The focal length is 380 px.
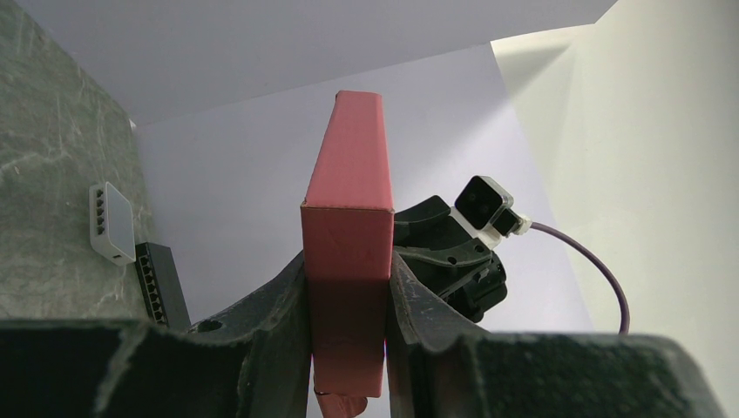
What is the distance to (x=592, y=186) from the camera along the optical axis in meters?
1.036

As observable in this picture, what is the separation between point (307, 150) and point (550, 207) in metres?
0.614

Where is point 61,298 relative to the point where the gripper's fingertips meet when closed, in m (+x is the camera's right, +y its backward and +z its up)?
(-0.315, -0.240, -0.073)

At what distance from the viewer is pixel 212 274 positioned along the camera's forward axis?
764 mm

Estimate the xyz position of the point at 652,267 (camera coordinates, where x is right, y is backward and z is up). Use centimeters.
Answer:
(77.8, -102.1, -15.5)

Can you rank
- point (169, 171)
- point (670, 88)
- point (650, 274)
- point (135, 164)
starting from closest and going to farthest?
point (135, 164) → point (169, 171) → point (650, 274) → point (670, 88)

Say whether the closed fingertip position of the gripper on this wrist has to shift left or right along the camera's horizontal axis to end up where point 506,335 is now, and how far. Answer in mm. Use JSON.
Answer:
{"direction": "right", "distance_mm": 19}

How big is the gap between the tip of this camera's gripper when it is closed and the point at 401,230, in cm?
16.9

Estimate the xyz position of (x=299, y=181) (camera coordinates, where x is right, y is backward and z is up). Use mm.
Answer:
(-153, -836, 66)

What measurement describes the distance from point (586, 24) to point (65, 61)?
48.21 inches

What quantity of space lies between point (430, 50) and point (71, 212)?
31.89 inches

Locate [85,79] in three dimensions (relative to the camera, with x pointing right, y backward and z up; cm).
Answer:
(-46.2, -60.8, 21.6)

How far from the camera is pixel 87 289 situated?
43.8cm

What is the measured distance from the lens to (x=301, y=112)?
87.3 cm

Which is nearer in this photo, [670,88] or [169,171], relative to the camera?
[169,171]

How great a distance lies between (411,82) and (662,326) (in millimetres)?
928

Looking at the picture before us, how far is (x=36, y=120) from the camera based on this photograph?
1.449 feet

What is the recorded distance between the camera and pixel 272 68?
0.788 meters

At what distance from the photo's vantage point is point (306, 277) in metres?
0.109

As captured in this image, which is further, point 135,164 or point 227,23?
point 135,164

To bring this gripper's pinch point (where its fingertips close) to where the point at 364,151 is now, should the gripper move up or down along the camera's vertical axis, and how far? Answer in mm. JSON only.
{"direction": "up", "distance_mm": 38}

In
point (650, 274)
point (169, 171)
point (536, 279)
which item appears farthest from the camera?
point (650, 274)

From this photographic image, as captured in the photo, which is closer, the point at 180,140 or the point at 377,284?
the point at 377,284

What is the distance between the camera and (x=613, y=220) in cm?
102.9

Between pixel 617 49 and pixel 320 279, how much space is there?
1356 mm

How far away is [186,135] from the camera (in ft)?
2.699

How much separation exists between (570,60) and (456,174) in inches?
21.70
